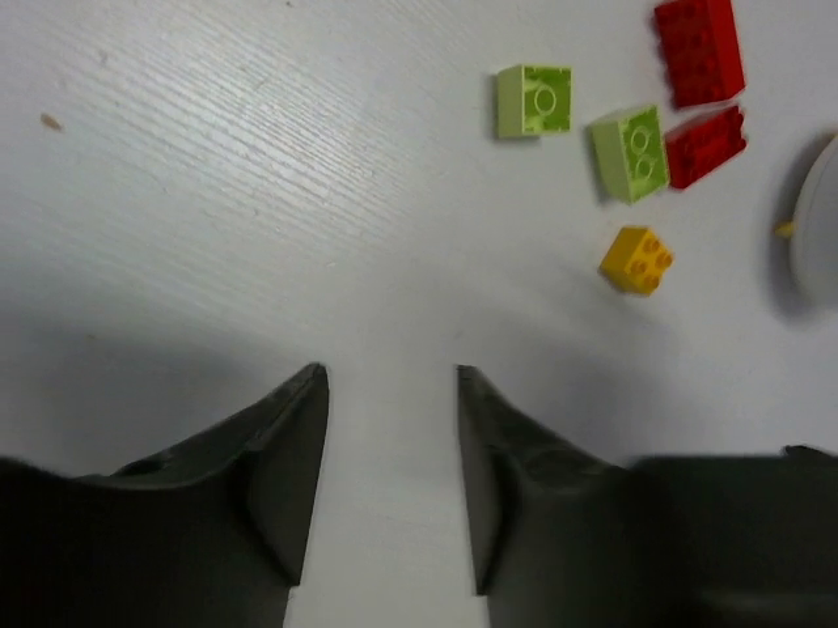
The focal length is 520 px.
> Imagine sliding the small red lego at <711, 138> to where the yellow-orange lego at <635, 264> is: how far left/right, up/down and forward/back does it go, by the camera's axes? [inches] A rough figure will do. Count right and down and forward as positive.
[-2, 3, 0]
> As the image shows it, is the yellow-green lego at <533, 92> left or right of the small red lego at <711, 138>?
left
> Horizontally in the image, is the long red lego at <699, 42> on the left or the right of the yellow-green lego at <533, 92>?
right
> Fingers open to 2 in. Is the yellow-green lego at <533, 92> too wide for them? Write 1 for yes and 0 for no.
0
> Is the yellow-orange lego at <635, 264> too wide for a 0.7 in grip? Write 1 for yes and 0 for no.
1
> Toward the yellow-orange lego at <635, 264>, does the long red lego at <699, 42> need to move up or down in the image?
down
